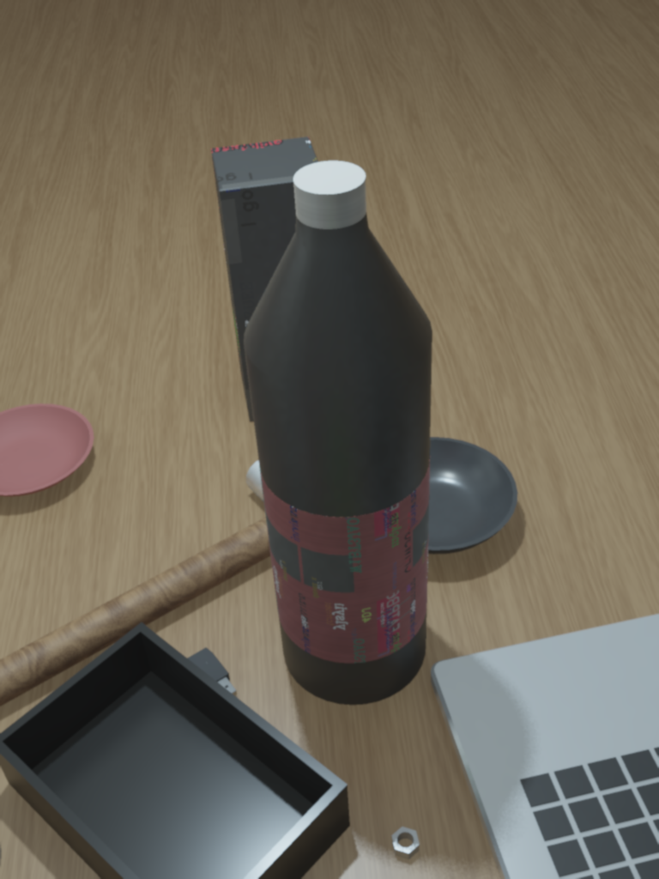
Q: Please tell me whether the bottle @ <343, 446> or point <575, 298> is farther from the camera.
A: Farther: point <575, 298>
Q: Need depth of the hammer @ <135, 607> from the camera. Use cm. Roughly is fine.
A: Its depth is about 63 centimeters.
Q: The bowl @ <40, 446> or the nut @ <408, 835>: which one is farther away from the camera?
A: The bowl is deeper.
